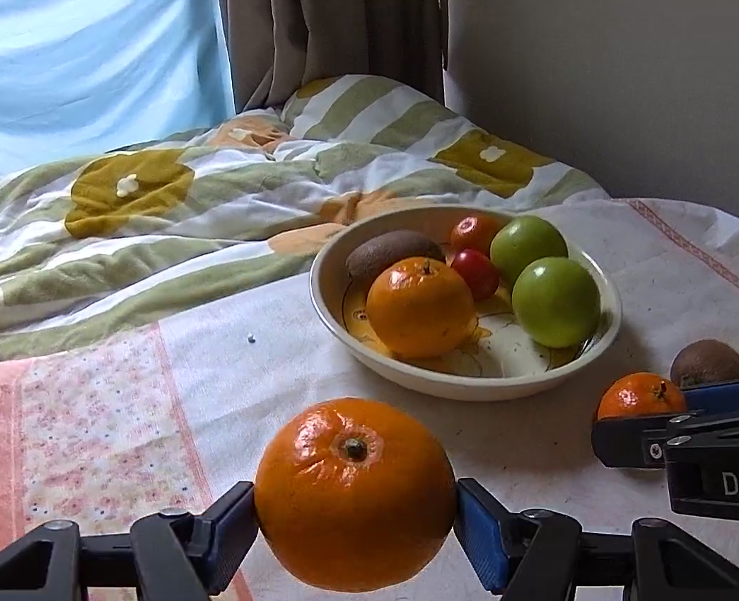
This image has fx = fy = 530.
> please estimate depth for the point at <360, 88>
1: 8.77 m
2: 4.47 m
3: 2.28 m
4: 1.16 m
4: 1.16 m
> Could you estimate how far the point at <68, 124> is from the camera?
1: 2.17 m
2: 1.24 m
2: 1.24 m
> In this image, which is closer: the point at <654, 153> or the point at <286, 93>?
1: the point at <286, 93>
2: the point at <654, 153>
2: the point at <654, 153>
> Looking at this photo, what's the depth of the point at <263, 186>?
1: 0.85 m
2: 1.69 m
1: 0.85 m
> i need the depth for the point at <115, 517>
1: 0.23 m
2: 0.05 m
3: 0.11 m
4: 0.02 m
1: 0.23 m
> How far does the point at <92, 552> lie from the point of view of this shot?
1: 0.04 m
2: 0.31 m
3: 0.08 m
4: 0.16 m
3: 0.08 m
